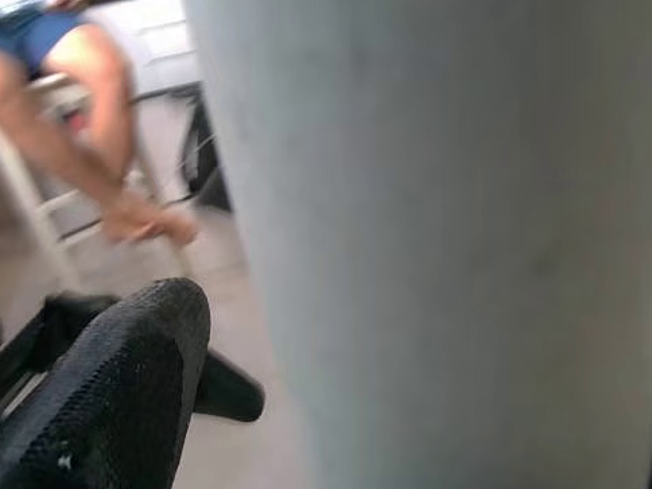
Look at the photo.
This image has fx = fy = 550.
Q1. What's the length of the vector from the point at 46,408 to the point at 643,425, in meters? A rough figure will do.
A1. It comes to 0.07 m.

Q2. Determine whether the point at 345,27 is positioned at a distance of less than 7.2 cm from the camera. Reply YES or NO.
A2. YES.

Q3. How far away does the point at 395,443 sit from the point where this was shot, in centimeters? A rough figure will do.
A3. Looks like 6 cm.

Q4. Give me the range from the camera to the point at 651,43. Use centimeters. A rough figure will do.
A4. Looks like 4 cm.

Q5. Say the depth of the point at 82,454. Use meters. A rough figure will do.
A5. It's roughly 0.06 m from the lens.

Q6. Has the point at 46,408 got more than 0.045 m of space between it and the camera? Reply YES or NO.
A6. YES.

